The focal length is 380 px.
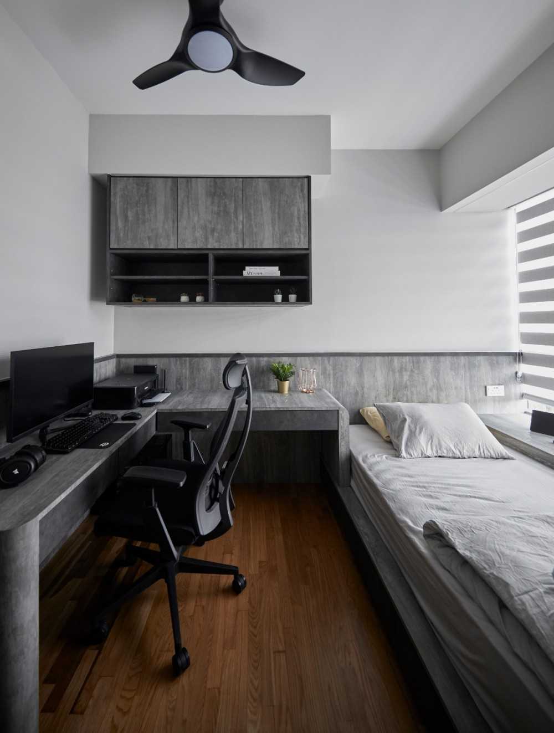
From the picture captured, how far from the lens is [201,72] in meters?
2.27

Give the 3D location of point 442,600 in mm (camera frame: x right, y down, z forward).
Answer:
(533, 756, 1216)

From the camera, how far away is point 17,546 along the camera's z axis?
1036 mm

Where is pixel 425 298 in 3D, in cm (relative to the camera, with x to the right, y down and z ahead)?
(127, -58, 321)

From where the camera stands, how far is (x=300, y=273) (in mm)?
3043

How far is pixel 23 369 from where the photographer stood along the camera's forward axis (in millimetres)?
1606

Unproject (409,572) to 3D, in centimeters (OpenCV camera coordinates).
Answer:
(52, 80, 147)

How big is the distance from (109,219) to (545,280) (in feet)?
10.7

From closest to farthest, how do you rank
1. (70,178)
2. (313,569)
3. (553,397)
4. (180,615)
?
1. (180,615)
2. (313,569)
3. (70,178)
4. (553,397)

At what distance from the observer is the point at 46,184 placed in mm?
2154

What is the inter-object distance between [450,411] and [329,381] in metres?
0.97

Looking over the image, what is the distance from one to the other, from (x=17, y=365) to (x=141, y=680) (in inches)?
51.3

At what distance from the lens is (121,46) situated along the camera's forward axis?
80.3 inches

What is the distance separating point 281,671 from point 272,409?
136 centimetres

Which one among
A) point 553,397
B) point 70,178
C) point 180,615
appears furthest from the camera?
point 553,397

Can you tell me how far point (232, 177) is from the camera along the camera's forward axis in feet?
9.17

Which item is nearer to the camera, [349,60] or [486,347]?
[349,60]

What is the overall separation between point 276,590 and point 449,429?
1.45 meters

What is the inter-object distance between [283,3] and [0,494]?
94.5 inches

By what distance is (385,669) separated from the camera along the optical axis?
145 centimetres

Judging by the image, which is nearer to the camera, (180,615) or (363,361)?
(180,615)

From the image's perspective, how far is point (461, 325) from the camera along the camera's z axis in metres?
3.22

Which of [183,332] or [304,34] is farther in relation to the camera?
[183,332]
